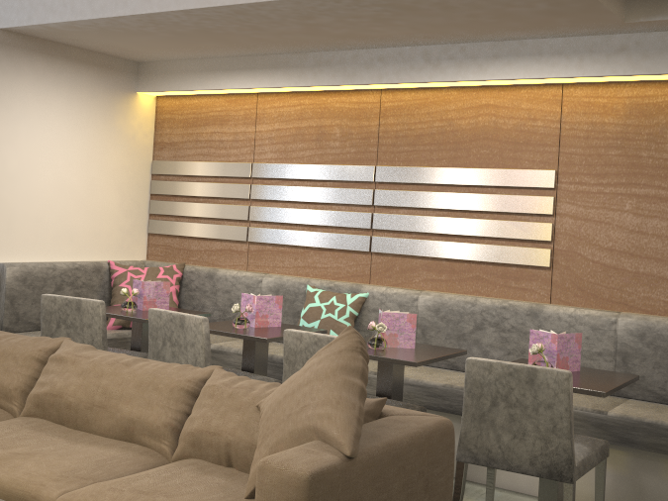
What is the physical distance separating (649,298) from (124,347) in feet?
9.74

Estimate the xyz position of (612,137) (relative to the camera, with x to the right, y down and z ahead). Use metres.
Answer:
(1.39, -0.57, 4.34)

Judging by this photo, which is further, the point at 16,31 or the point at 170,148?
the point at 170,148

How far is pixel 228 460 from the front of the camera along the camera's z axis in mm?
2845

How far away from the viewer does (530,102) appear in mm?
4562

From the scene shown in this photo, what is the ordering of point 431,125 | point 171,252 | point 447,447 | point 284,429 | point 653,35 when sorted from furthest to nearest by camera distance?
1. point 171,252
2. point 431,125
3. point 653,35
4. point 447,447
5. point 284,429

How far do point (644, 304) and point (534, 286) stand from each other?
1.82ft

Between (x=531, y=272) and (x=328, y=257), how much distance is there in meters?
1.27

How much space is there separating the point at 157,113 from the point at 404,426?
3939 mm

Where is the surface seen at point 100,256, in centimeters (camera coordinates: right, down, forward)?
(-152, 4, 570)

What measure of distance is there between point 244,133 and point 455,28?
1.83 metres

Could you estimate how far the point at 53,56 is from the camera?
525 cm

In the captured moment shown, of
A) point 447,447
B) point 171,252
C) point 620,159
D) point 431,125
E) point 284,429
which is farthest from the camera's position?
point 171,252

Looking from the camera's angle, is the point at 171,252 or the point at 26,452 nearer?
the point at 26,452

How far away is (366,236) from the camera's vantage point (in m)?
5.08

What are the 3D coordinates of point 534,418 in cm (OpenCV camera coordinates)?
(69, 57, 304)

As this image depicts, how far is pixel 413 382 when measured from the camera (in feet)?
14.1

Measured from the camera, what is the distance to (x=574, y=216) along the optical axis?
444cm

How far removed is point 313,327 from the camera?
16.0 feet

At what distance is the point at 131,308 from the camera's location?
4.70 metres

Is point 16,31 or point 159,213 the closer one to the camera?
point 16,31

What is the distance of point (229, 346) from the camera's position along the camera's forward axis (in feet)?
16.3

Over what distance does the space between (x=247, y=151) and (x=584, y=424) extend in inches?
108
